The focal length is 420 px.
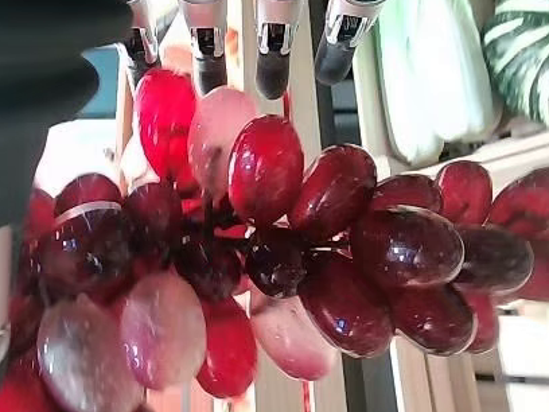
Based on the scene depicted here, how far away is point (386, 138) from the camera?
22.32 inches

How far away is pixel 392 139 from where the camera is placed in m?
0.56

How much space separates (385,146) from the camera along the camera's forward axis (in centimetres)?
56.1

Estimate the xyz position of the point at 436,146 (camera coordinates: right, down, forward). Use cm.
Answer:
(19.7, -7.2, 53.5)

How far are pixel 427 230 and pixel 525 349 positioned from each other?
20.38 inches

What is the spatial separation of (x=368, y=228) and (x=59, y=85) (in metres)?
0.07

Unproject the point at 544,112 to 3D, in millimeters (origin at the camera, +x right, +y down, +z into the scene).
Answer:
(274, -95, 456)

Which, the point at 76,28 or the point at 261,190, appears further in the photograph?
the point at 261,190

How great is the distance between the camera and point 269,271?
3.84 inches

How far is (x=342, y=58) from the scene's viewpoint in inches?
6.62

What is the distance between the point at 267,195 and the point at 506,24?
19.44 inches

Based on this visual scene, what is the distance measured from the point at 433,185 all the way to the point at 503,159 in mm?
388

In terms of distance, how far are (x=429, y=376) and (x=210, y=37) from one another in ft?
1.67

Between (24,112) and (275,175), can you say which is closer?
(24,112)

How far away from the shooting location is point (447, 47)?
0.50 meters

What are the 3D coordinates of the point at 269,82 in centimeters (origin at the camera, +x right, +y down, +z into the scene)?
(-0.2, -4.9, 17.3)

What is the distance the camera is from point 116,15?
0.06m

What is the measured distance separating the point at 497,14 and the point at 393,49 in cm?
12.5

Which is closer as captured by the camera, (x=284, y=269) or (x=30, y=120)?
(x=30, y=120)

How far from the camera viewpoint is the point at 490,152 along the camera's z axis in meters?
0.46

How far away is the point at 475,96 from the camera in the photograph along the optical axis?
49.1 cm
